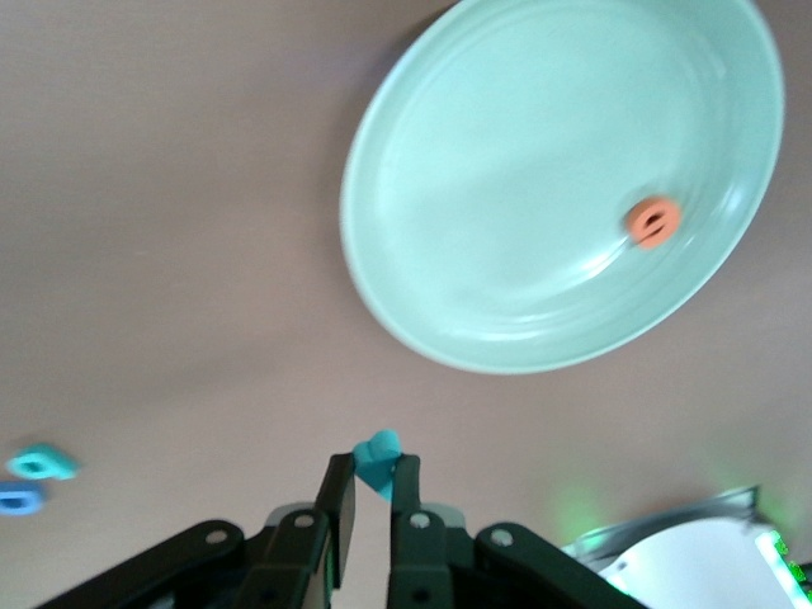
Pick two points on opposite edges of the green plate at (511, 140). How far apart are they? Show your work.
Physical span: about 19.5 cm
Opposite edges: (343, 186), (766, 186)
Span in the image = 766 - 343 = 423 px
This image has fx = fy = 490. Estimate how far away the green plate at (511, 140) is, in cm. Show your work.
Distance from the camera = focal length * physical span / span in the image = 490 * 19.5 / 423 = 22.6 cm
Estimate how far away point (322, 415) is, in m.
0.325
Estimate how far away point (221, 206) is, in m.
0.227
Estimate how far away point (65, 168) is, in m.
0.209
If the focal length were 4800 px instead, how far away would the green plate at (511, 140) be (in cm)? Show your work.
Distance from the camera = focal length * physical span / span in the image = 4800 * 19.5 / 423 = 221.3 cm
